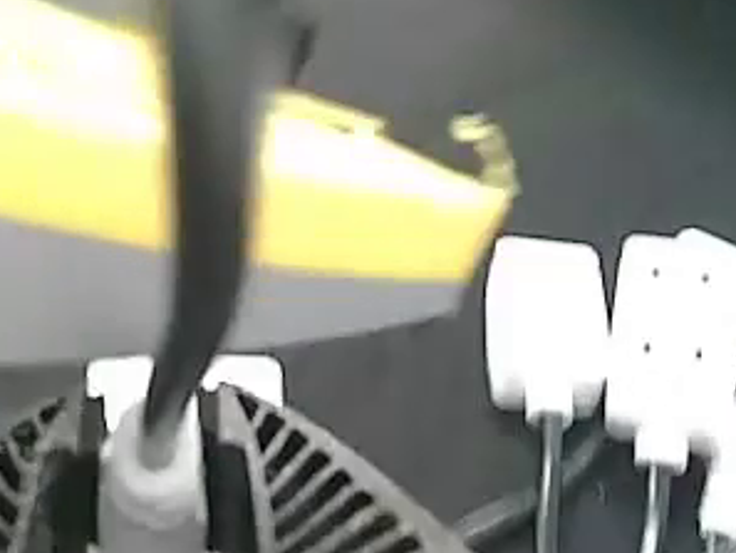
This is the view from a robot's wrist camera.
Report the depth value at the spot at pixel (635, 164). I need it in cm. It's roughly 37.9 cm from the lens.
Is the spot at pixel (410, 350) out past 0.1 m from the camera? yes
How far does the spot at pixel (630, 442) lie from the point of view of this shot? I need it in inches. 11.6 in or so.
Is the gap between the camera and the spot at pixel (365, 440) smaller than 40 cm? yes
